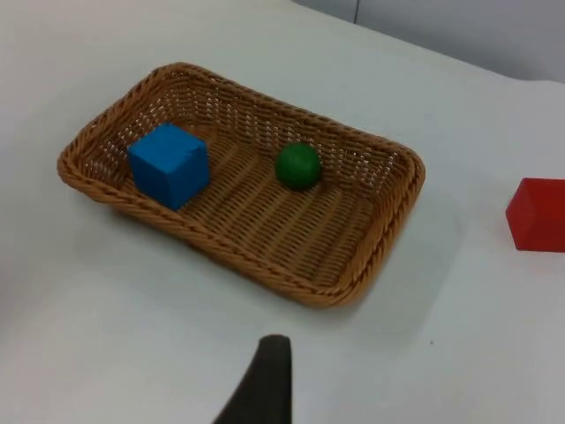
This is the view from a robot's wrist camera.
Claim one: the green ball is bigger than the basket seen at (371, 266). Claim two: the basket seen at (371, 266) is bigger than the green ball. Which claim is false, claim one or claim two?
Claim one
Which would hide a larger part of the camera image when carried close to the lens, the basket seen at (371, 266) or the blue cube seen at (169, 164)?
The basket
Tap the green ball on its left side, camera view. Does the green ball end up farther or closer, relative to the blue cube seen at (169, 164)?
Farther
Would the test x < width / 2 evaluate to true for the blue cube seen at (169, 164)?
Yes
With zero at the image's left edge, would a horizontal ruler reading at the green ball exceed one at the red cube seen at (538, 215)?
No
